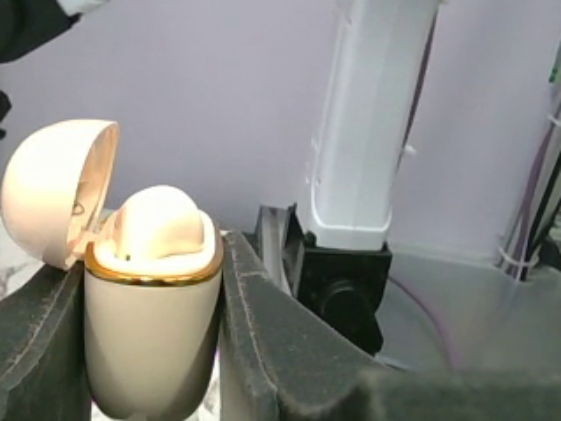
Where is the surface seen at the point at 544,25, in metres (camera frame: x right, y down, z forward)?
(0.273, -0.194, 0.746)

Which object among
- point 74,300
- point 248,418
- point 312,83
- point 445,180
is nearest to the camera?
point 248,418

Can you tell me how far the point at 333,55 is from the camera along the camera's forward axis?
0.44m

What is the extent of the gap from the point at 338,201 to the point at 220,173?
0.36 m

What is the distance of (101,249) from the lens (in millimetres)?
112

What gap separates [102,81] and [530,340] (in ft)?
1.70

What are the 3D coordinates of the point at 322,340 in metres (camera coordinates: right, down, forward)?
(0.005, 0.016, 0.091)

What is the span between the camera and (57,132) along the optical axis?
4.39 inches

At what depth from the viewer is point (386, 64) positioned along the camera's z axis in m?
0.43

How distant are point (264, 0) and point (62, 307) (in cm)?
66.6

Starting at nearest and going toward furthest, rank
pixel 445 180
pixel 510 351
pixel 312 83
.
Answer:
pixel 510 351, pixel 312 83, pixel 445 180

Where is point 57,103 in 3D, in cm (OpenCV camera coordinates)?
(-25.5, -12.3, 75.9)

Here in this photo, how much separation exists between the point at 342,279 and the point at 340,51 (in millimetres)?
156

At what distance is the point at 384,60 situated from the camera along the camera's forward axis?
1.392ft

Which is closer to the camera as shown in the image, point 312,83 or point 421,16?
point 421,16

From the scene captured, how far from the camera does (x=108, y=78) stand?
0.75m

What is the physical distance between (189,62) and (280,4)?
4.60 inches

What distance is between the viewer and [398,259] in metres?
0.81

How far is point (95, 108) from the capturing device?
2.506 ft

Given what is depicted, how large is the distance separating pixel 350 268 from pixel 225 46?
35.1 cm

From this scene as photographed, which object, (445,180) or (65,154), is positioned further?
(445,180)

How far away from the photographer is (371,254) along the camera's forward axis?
48.4cm

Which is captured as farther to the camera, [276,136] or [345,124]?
[276,136]
